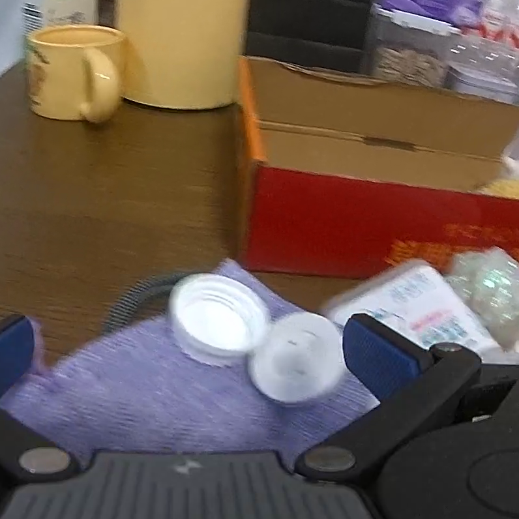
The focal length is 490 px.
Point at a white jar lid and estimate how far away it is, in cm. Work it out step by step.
Pixel: (219, 320)
Endpoints: (185, 279), (246, 355)
Apparent span = sqrt((246 - 185)^2 + (355 - 279)^2) = 97 px
Physical span ≈ 4.1 cm
Depth = focal length * physical span / apparent span = 490 * 4.1 / 97 = 20.7 cm
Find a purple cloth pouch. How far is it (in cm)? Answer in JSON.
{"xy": [128, 390], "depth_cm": 16.1}
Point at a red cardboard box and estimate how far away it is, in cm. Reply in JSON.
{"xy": [335, 190], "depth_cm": 24.7}
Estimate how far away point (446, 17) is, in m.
0.521
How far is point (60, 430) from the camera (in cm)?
14.3
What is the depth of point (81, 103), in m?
0.446
